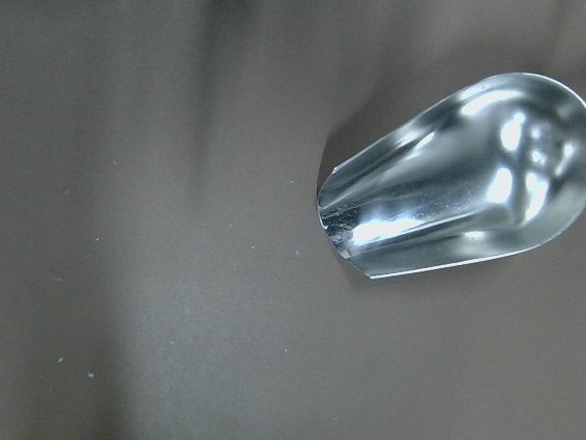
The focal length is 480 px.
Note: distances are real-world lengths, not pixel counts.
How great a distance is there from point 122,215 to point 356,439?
209 millimetres

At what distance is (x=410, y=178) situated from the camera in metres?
0.27

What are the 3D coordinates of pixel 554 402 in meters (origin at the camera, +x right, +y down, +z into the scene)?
(0.183, 0.128, 0.338)

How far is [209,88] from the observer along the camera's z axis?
0.26 m

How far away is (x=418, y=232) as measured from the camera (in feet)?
0.90

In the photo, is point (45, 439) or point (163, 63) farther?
point (45, 439)

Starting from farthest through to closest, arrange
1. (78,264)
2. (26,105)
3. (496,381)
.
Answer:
(496,381) > (78,264) > (26,105)

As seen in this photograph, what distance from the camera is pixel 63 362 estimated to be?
0.907ft

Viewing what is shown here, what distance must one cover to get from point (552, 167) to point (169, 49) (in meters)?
0.22

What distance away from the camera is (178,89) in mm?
258

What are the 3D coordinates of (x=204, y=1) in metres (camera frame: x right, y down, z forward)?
(-0.046, -0.114, 0.252)

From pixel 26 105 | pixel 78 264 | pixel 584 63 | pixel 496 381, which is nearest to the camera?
pixel 26 105

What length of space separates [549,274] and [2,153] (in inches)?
13.24

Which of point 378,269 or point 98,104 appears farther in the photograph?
point 378,269

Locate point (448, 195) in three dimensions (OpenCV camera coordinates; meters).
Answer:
(0.086, -0.014, 0.268)

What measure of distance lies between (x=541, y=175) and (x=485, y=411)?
169 millimetres

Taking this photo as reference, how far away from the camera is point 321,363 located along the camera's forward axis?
0.995 ft

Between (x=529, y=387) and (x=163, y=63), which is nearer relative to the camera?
(x=163, y=63)

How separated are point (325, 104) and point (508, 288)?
0.557 ft

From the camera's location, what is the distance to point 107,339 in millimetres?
278

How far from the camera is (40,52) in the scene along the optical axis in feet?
0.80

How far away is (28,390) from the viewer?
276 millimetres

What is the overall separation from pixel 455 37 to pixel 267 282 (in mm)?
178
